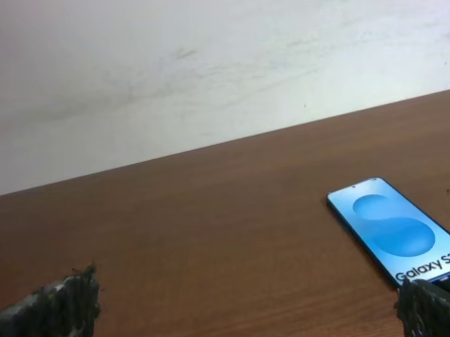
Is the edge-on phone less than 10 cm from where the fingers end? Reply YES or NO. NO
